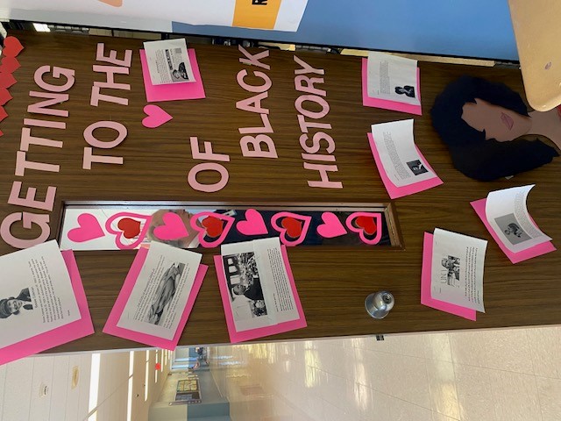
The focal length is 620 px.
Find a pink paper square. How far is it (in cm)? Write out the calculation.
Location: (127, 294)
Endpoints: (104, 332), (208, 267)
Size in the image = sqrt((208 - 104)**2 + (332 - 267)**2) = 123 px
Physical size ~ 35.8 cm
Distance from the camera = focal length * physical size / size in the image = 620 * 35.8 / 123 = 180.5 cm
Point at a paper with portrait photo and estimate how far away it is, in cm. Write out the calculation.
Location: (258, 289)
Endpoints: (244, 242), (270, 333)
Size in the image = sqrt((270 - 244)**2 + (333 - 242)**2) = 95 px
Physical size ~ 29.5 cm
Distance from the camera = focal length * physical size / size in the image = 620 * 29.5 / 95 = 192.5 cm
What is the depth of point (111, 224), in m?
1.952
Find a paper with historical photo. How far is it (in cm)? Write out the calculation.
Location: (160, 291)
Endpoints: (141, 331), (181, 249)
Size in the image = sqrt((181 - 141)**2 + (331 - 249)**2) = 91 px
Physical size ~ 27.4 cm
Distance from the camera = focal length * physical size / size in the image = 620 * 27.4 / 91 = 186.7 cm
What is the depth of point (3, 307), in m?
1.731
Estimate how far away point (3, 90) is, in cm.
201.3
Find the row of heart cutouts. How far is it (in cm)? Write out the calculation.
Location: (223, 224)
Endpoints: (70, 230), (380, 224)
Size in the image = sqrt((380 - 70)**2 + (230 - 224)**2) = 310 px
Physical size ~ 102.1 cm
Distance from the camera = focal length * physical size / size in the image = 620 * 102.1 / 310 = 204.2 cm
